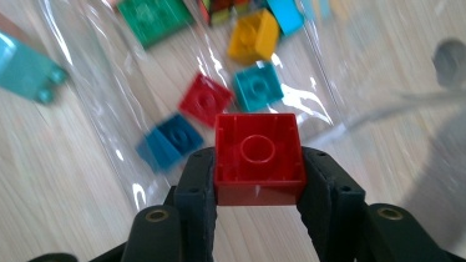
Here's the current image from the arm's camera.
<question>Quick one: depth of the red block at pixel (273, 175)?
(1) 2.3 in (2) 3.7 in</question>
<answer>2</answer>
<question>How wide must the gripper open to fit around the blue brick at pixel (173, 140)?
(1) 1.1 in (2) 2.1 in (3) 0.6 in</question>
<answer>1</answer>
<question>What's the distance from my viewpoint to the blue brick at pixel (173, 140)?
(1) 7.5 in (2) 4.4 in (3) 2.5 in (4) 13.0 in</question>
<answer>1</answer>
